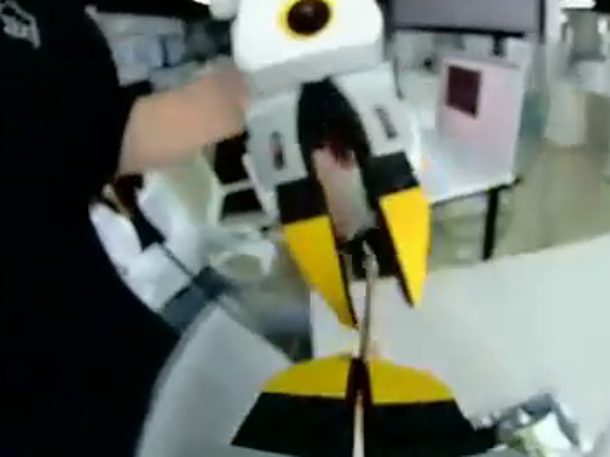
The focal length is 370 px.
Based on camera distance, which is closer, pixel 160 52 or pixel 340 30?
pixel 340 30

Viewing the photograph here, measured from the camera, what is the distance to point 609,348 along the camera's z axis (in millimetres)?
404

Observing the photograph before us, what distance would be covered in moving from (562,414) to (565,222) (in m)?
2.181

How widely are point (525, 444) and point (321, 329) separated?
0.358 metres

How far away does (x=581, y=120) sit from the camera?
273.7cm

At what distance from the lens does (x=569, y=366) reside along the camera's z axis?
1.337 ft

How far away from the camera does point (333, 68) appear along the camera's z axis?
179 millimetres

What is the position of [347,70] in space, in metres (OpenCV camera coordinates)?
(0.021, -0.084, 0.182)

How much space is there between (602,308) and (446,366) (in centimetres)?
31.5

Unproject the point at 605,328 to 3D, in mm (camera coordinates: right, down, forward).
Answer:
(481, 184, 441)

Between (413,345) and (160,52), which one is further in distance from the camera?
(160,52)

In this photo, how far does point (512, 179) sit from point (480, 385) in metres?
0.456

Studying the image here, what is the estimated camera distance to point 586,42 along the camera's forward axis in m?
3.199

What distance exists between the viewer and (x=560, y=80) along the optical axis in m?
2.832

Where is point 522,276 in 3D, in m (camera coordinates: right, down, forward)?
(0.406, 0.100, 0.608)

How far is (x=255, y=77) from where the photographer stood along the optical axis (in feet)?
0.579

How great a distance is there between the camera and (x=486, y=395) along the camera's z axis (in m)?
0.413

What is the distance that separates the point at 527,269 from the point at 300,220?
638mm

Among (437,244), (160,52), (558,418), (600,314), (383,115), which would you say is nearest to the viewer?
(383,115)

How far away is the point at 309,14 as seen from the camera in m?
0.149

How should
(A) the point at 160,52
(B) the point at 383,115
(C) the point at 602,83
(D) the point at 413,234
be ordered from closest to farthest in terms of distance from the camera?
1. (D) the point at 413,234
2. (B) the point at 383,115
3. (C) the point at 602,83
4. (A) the point at 160,52

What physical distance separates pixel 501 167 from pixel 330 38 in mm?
665

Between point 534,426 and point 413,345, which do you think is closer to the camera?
point 534,426
